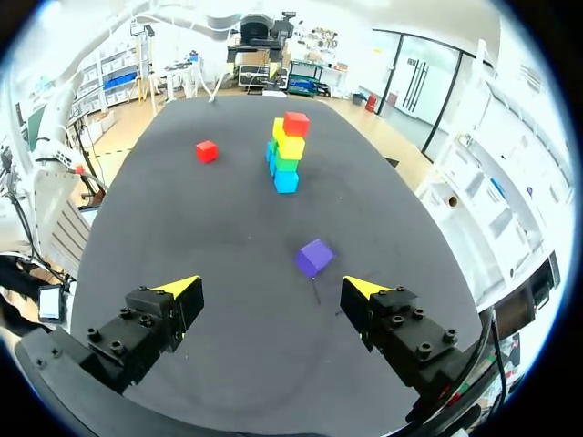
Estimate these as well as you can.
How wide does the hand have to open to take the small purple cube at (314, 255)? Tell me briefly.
About 1.7 inches across.
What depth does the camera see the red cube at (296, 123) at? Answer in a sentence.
The camera is 10.0 inches from the red cube at (296, 123).
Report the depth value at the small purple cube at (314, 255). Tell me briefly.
Approximately 8.3 inches.
